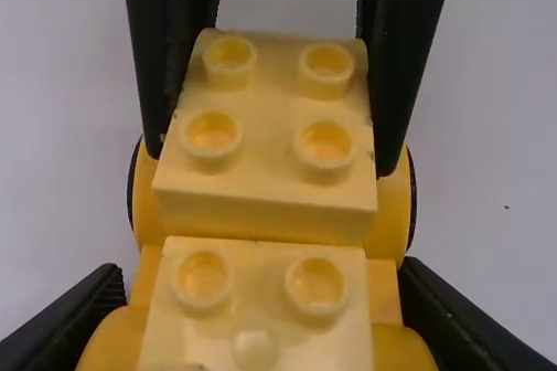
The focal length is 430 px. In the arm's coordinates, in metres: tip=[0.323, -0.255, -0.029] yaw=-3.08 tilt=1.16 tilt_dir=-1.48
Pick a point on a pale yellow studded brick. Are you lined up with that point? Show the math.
Pale yellow studded brick: pixel (252, 313)
Going straight down, the gripper lands at: (257, 285)
Gap right in the picture: about 0.001 m
Gap up in the picture: about -0.015 m
Picture right, in the arm's axes = (cos(yaw), sin(yaw)) = (cos(-3.08), sin(-3.08)) = (-0.998, -0.062)
Picture up, in the arm's axes = (-sin(yaw), cos(yaw)) = (0.062, -0.998)
Move = gap right * picture right + gap up * picture up = 0.001 * (-0.998, -0.062) + (-0.015) * (0.062, -0.998) = (-0.002, 0.015) m
Target = tip + move = (0.323, -0.255) + (-0.002, 0.015) = (0.321, -0.240) m
Length of the move = sqrt((-0.002)^2 + 0.015^2) = 0.015 m
Lined up (within 0.02 m)? 0.015 < 0.02, so yes
